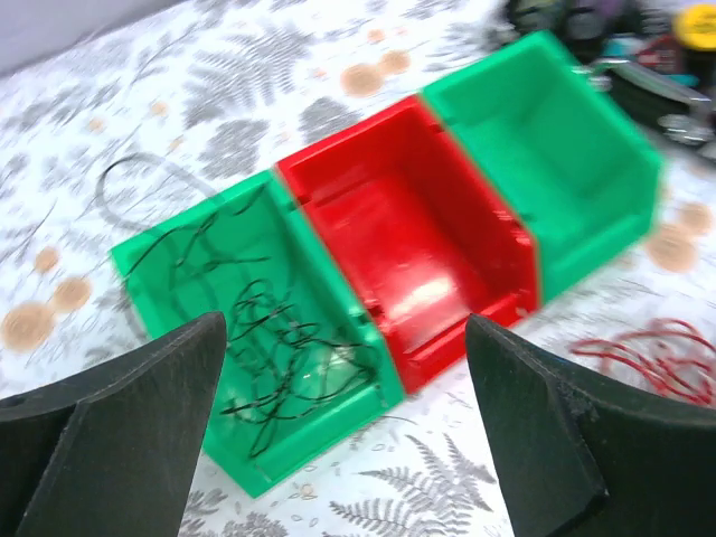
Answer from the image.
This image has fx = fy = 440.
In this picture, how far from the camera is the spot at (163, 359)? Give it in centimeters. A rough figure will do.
Estimated at 10 cm.
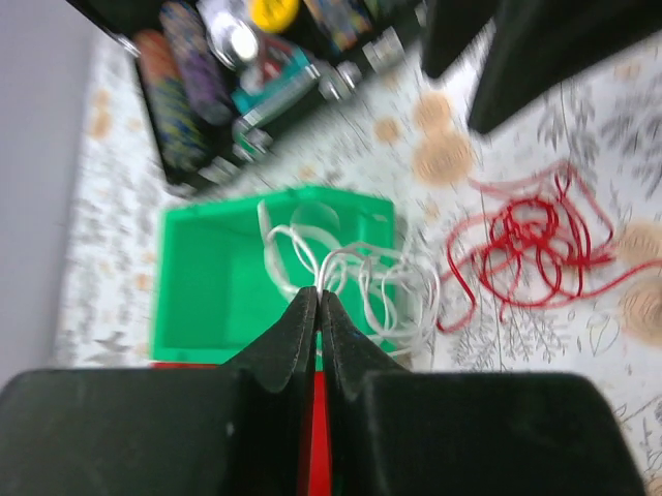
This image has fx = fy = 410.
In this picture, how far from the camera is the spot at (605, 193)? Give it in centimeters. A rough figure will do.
Estimated at 26 cm.
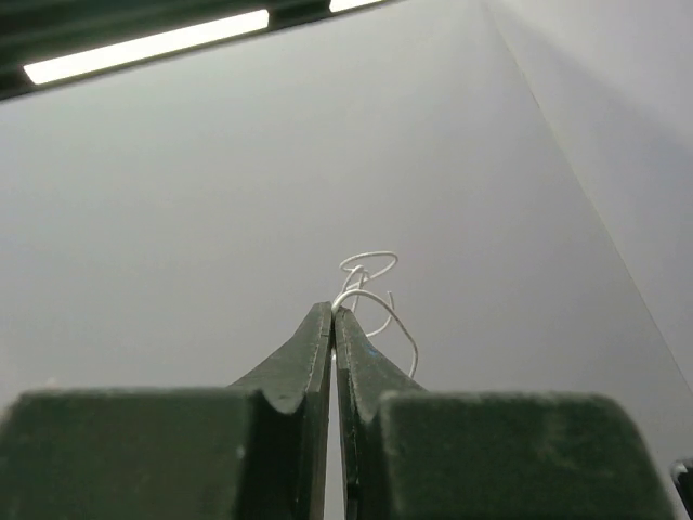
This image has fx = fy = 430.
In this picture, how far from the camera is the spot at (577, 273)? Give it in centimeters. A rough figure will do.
Estimated at 66 cm.
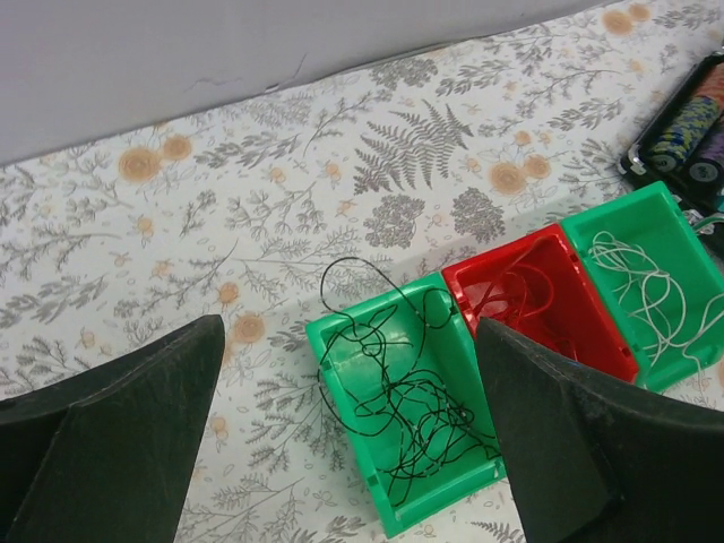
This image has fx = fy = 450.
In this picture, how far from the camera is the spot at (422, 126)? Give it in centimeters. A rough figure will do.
Estimated at 49 cm.
